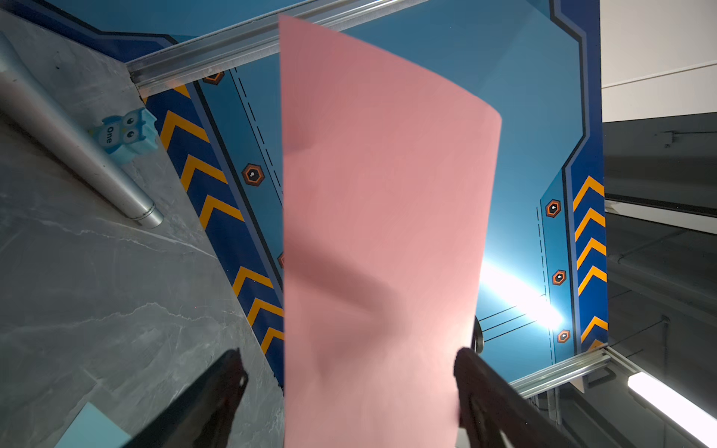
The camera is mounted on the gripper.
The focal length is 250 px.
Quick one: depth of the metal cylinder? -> 9.5 inches.
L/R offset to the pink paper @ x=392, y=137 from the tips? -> Right: 0.6 inches.
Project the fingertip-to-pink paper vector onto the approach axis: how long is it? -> 1.6 inches.
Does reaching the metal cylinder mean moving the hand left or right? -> Left.
